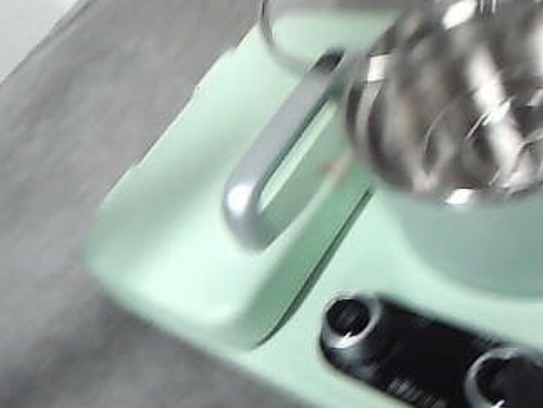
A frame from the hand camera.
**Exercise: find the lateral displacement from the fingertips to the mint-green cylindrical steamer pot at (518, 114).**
5.2 inches to the right.

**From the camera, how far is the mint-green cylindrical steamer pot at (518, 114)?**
Depth: 14.0 inches.

